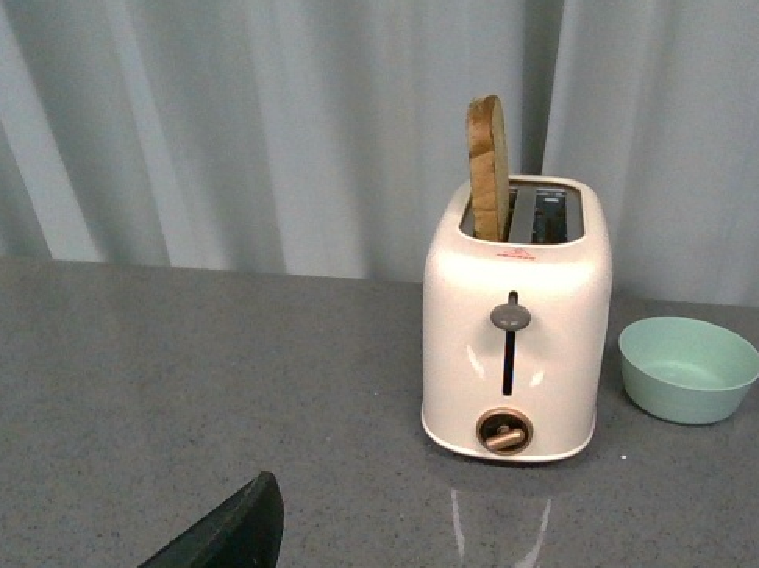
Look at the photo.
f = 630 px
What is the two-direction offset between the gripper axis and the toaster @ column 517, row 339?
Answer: Right: 2.2 centimeters and down: 11.1 centimeters
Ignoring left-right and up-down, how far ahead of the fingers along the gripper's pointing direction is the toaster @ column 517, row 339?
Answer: Around 27.2 centimeters
